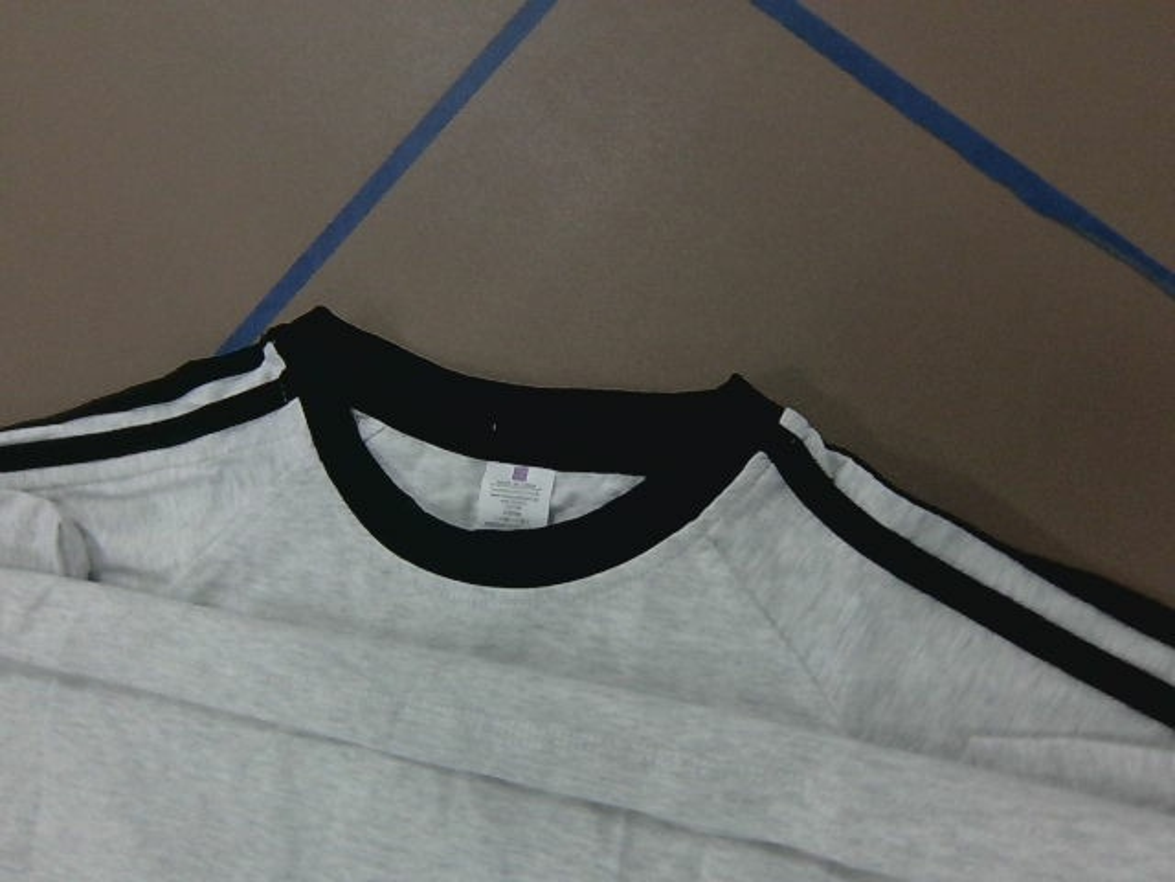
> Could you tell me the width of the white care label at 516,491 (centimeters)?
About 2.5 cm, judging by the image.
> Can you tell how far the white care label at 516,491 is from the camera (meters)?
It's roughly 0.300 m from the lens.
